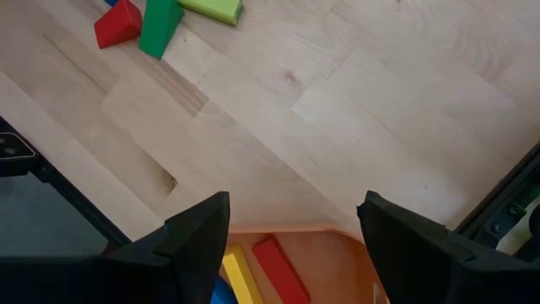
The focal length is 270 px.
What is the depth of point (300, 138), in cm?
28.8
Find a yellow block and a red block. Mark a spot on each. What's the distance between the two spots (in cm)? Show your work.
Yellow block: pixel (234, 263), depth ~ 27.1 cm
Red block: pixel (276, 265), depth ~ 27.8 cm
Offset across the image ~ 4.2 cm
Depth offset = 27.8 - 27.1 = 0.7 cm
Total distance = sqrt(offset across the image**2 + depth offset**2) = sqrt(4.2**2 + 0.7**2) = 4.3 cm
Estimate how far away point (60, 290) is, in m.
0.034
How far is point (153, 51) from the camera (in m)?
0.302
